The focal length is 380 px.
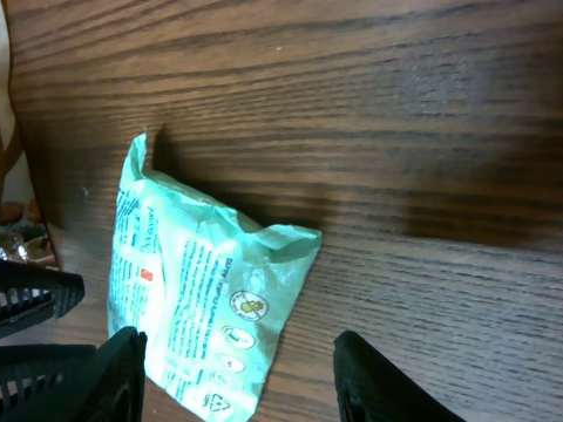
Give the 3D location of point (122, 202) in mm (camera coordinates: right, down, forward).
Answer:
(-58, -3, 134)

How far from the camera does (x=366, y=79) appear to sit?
10.3 cm

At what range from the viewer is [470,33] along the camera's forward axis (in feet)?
0.294

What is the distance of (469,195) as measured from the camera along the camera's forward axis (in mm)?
103

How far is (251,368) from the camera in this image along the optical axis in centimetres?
14.6

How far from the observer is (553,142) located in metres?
0.091

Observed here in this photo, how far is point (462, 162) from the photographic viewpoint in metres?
0.101

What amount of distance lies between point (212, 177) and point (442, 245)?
8.0cm

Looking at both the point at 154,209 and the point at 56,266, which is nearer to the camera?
the point at 154,209

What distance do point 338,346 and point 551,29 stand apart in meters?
0.083

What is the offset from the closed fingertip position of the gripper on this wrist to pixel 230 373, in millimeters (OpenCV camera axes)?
(-12, 30, 54)

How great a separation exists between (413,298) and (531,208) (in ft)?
0.138

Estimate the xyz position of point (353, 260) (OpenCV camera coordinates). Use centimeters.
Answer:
(2.3, 1.6, 12.6)

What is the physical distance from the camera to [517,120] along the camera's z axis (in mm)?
92

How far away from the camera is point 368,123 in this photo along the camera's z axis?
0.352ft

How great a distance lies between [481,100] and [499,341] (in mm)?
69

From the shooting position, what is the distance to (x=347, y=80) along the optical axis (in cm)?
10.5

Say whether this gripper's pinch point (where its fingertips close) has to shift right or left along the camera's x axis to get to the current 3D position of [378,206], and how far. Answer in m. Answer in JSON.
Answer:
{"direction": "right", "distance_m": 0.037}

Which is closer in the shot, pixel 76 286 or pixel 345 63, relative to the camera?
pixel 345 63

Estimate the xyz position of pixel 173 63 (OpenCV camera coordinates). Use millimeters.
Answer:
(-38, -51, 129)

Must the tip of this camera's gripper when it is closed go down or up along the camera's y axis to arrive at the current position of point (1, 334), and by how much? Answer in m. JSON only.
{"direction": "down", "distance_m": 0.027}

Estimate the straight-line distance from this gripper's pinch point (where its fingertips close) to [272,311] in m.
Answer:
0.032

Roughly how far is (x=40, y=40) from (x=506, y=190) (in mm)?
183

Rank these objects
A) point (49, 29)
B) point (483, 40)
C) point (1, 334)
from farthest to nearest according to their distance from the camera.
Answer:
point (1, 334) → point (49, 29) → point (483, 40)

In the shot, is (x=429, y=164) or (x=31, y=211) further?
(x=31, y=211)

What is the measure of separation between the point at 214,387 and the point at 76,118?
13.2 cm

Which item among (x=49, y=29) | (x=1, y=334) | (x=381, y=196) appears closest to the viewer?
(x=381, y=196)
